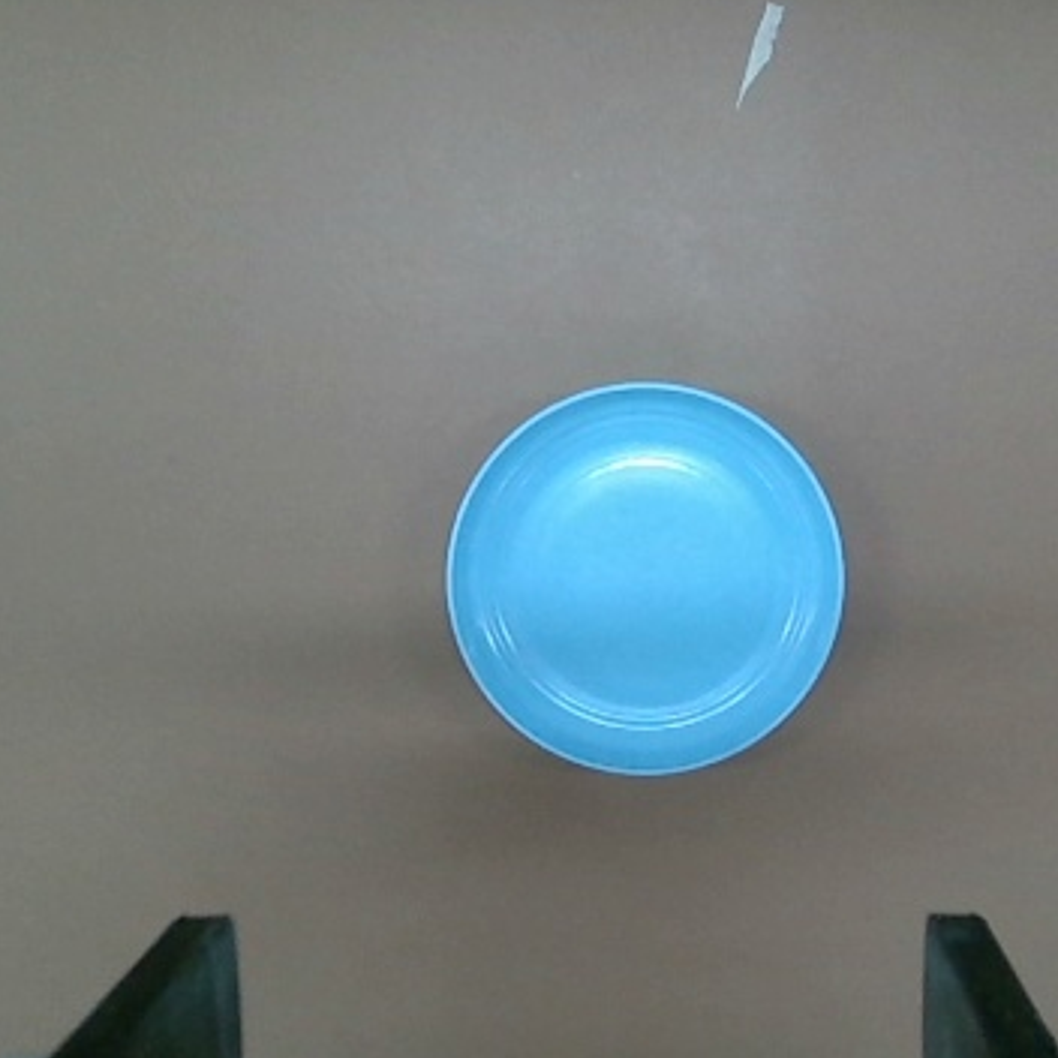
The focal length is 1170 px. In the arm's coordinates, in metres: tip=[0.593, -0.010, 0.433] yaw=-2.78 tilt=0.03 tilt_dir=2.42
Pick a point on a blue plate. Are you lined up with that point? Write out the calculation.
Blue plate: pixel (644, 548)
Where the gripper would land: (625, 521)
Offset right in the picture ≈ 0.010 m
Offset up in the picture ≈ -0.014 m
Picture right, in the arm's axes = (cos(yaw), sin(yaw)) = (cos(-2.78), sin(-2.78)) = (-0.935, -0.354)
Picture up, in the arm's axes = (-sin(yaw), cos(yaw)) = (0.354, -0.935)
Move = offset right × picture right + offset up × picture up = 0.010 × (-0.935, -0.354) + (-0.014) × (0.354, -0.935) = (-0.014, 0.010) m
New position = tip + move = (0.593, -0.010) + (-0.014, 0.010) = (0.579, 0.000) m
Distance to move = √((-0.014)² + 0.010²) = 0.017 m
Lined up (within 0.02 m)? 0.017 < 0.02, so yes
